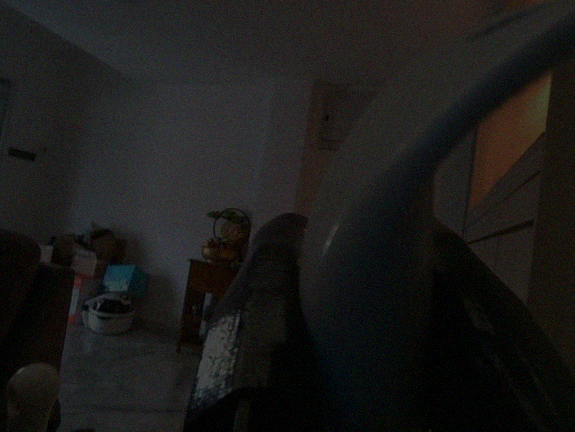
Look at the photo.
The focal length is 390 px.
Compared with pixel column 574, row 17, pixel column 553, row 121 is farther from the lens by 694 millimeters.
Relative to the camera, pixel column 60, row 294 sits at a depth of 1029 millimeters.
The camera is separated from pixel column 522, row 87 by 61 millimeters.
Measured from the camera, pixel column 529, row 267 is 753 millimeters away.
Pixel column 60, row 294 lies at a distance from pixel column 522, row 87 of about 1183 millimeters.
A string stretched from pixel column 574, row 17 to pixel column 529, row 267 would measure 829 millimeters.
